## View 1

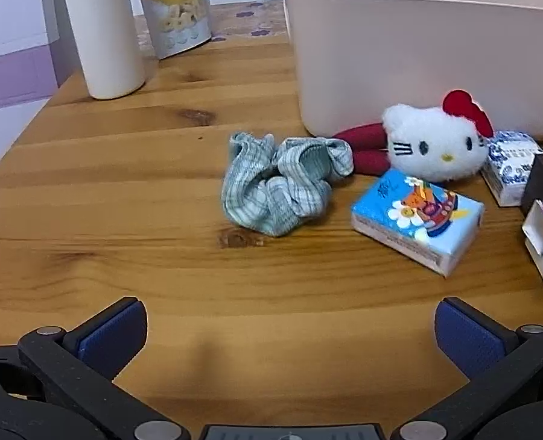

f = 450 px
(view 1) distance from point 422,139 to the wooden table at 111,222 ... 20.6 centimeters.
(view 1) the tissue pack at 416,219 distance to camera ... 23.4 centimeters.
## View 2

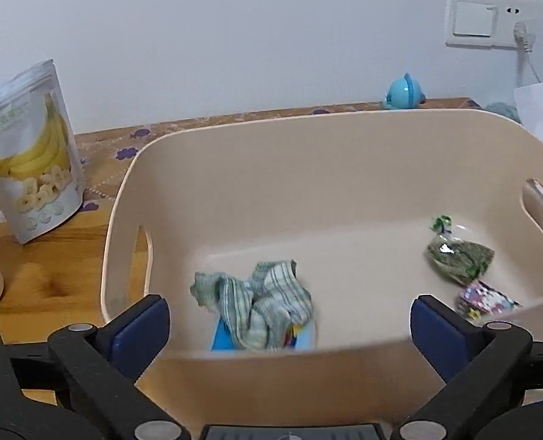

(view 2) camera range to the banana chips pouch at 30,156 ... 38.6 centimeters.
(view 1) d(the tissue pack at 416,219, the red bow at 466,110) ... 8.6 centimeters.
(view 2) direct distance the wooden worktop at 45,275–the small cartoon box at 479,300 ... 36.2 centimeters.
